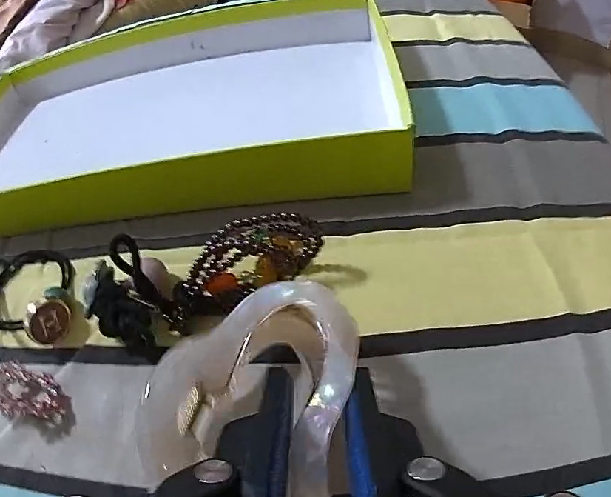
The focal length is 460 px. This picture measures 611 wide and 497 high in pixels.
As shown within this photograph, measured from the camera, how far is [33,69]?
0.910 ft

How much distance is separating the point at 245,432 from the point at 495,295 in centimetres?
10.3

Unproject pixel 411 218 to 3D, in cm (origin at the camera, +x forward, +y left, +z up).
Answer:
(17.5, -4.1, 1.2)

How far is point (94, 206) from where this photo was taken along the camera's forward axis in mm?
186

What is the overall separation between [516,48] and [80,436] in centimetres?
31.5

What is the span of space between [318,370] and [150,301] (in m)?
0.069

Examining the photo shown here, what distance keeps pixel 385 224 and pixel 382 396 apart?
0.069 metres

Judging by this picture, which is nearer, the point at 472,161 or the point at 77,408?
the point at 77,408

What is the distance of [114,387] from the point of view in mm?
146

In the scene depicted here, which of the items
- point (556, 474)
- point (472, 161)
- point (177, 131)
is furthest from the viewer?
point (177, 131)

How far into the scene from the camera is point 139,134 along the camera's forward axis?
0.774 ft

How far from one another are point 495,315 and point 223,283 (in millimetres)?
93

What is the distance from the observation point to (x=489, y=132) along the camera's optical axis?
202 millimetres

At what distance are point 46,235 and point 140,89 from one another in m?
0.120

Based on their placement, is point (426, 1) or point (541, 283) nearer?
point (541, 283)

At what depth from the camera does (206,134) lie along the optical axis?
0.226 meters

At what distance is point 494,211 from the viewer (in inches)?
6.76

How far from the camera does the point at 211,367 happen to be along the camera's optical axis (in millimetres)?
113

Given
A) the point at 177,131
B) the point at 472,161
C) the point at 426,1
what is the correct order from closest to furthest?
1. the point at 472,161
2. the point at 177,131
3. the point at 426,1

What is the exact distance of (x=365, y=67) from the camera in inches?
9.84

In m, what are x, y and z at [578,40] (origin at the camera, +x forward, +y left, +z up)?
(1.090, -0.814, 0.638)

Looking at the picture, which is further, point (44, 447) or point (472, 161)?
point (472, 161)

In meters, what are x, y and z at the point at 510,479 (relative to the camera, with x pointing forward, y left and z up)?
(0.110, -0.060, -0.067)
